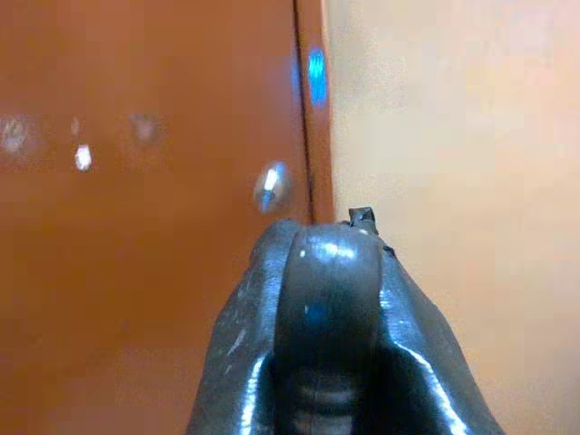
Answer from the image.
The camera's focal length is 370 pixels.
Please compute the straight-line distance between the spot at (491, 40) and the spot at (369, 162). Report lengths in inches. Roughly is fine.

10 inches

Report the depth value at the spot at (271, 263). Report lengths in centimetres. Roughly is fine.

7 centimetres

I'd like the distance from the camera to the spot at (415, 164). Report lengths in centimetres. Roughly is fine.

55 centimetres

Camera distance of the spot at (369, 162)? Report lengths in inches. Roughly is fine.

23 inches

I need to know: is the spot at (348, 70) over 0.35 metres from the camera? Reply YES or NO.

YES

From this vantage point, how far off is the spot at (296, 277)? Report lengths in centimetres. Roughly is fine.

6 centimetres

